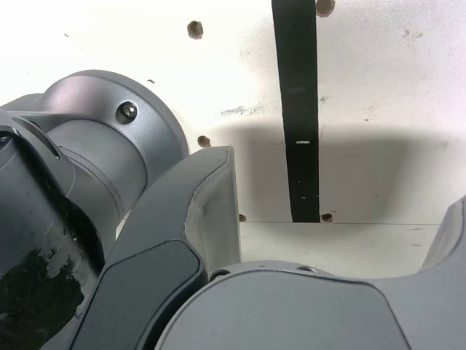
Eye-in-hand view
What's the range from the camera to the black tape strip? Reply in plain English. 13.6 cm, roughly.
